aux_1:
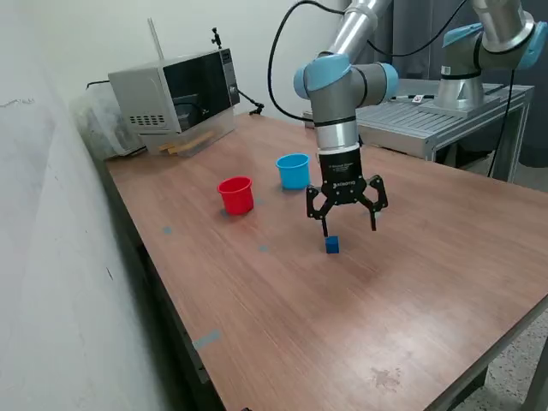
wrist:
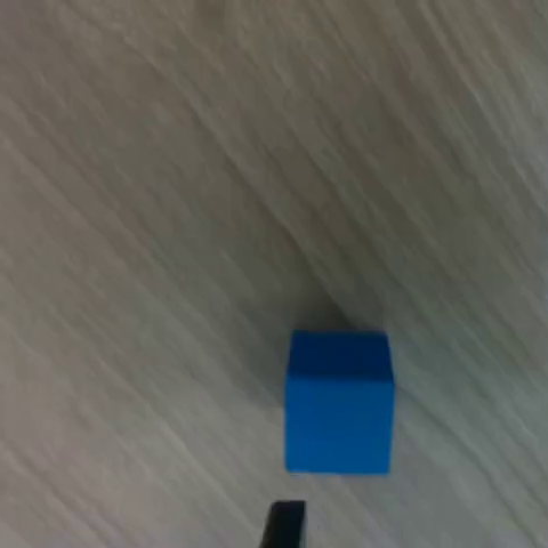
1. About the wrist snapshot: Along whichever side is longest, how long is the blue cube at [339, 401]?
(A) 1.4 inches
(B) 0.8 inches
A
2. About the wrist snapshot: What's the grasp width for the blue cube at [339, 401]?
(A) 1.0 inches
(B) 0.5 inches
A
